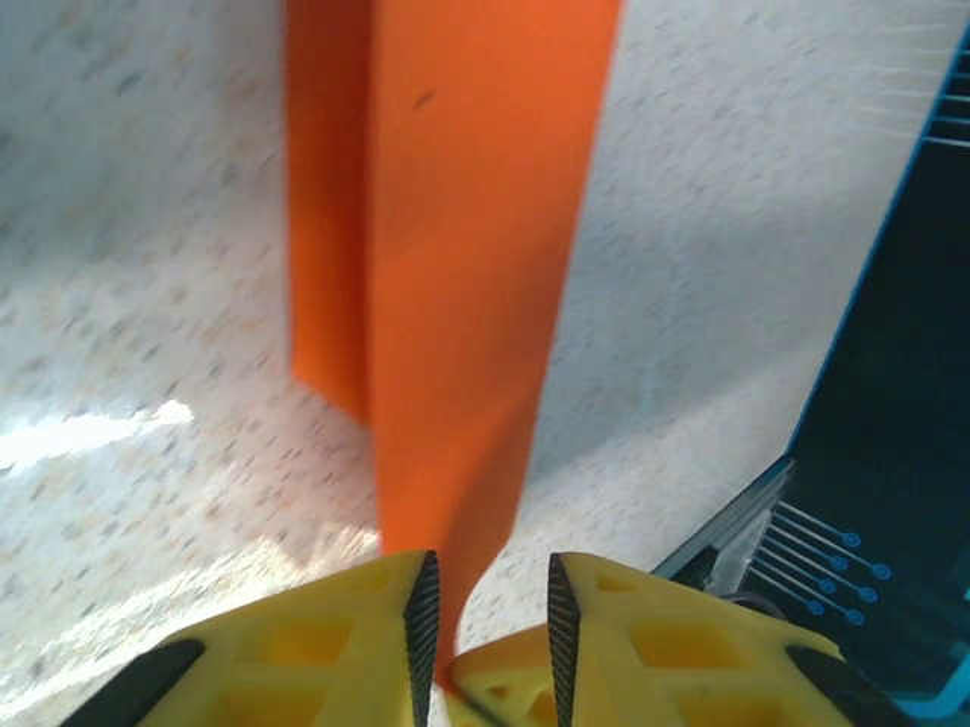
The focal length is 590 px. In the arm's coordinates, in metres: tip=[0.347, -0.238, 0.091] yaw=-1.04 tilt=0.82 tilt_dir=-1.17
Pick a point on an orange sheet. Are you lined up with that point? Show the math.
Orange sheet: pixel (432, 212)
Where the gripper would land if lowered straight down: (252, 383)
Error right in the image: about 0.051 m
Error up in the image: about 0.032 m
Image right, in the arm's axes = (cos(yaw), sin(yaw)) = (cos(-1.04), sin(-1.04)) = (0.506, -0.862)
Image up, in the arm's axes = (-sin(yaw), cos(yaw)) = (0.862, 0.506)
Move = error right * image right + error up * image up = 0.051 * (0.506, -0.862) + 0.032 * (0.862, 0.506) = (0.053, -0.028) m
Target = tip + move = (0.347, -0.238) + (0.053, -0.028) = (0.400, -0.266) m
Distance to move = sqrt(0.053^2 + (-0.028)^2) = 0.060 m
Lined up (within 0.02 m)? 0.060 >= 0.02, so no
